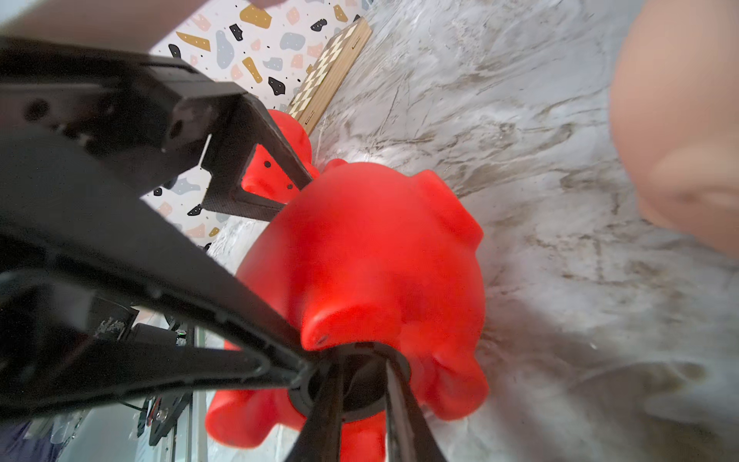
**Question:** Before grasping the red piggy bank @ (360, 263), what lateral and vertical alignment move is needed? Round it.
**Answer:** Left 0 centimetres, then up 5 centimetres.

